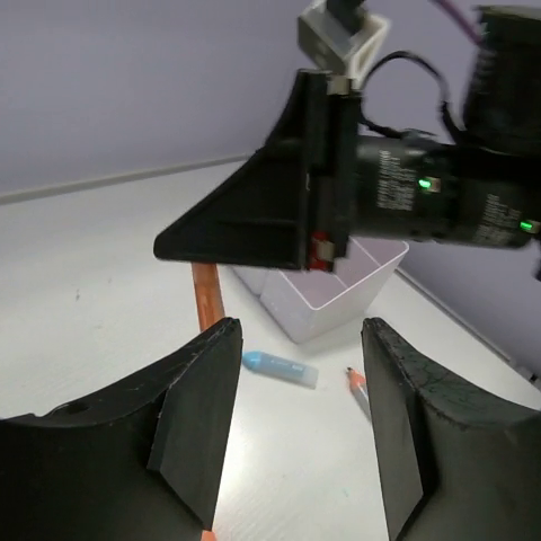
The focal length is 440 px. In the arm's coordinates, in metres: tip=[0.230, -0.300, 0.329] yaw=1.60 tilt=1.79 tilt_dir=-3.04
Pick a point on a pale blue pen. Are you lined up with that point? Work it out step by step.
Pale blue pen: at (263, 363)
Going straight down, the gripper lands: below the image
Offset right in the image ≈ 0.042 m
Offset up in the image ≈ 0.239 m
Image right, in the arm's axes = (cos(yaw), sin(yaw)) = (cos(1.60), sin(1.60)) = (-0.029, 1.000)
Image up, in the arm's axes = (-sin(yaw), cos(yaw)) = (-1.000, -0.029)
Move = offset right * image right + offset up * image up = 0.042 * (-0.029, 1.000) + 0.239 * (-1.000, -0.029) = (-0.240, 0.035) m
New position = tip + move = (0.230, -0.300) + (-0.240, 0.035) = (-0.010, -0.265) m
Length of the move = sqrt((-0.240)^2 + 0.035^2) = 0.243 m
Lined up (within 0.02 m)? 0.243 >= 0.02, so no
